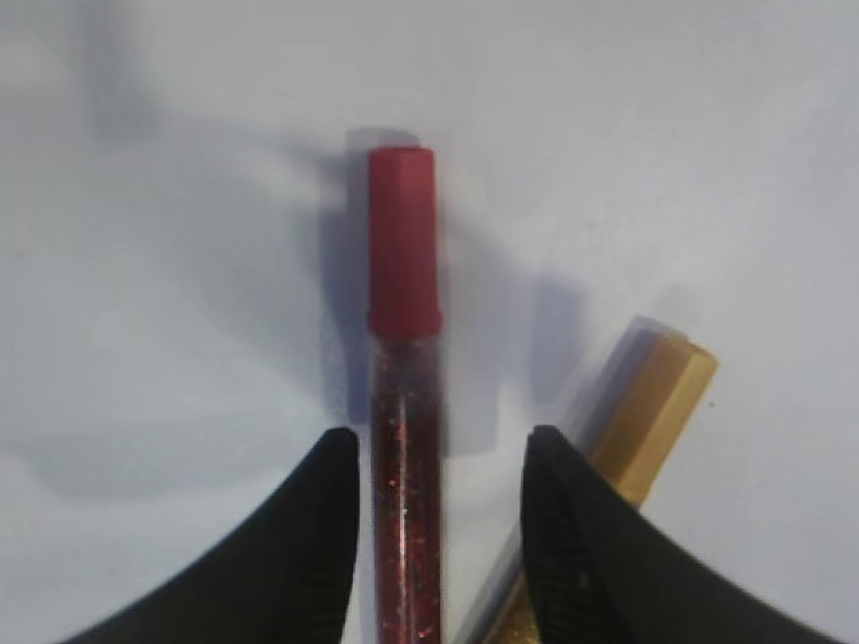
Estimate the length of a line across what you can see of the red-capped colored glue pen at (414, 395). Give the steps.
True span ≈ 1.3 cm
Opposite edges: (372, 395), (439, 395)
Span in pixels = 439 - 372 = 67 px
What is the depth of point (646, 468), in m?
0.130
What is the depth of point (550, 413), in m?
0.136
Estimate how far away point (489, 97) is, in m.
0.115
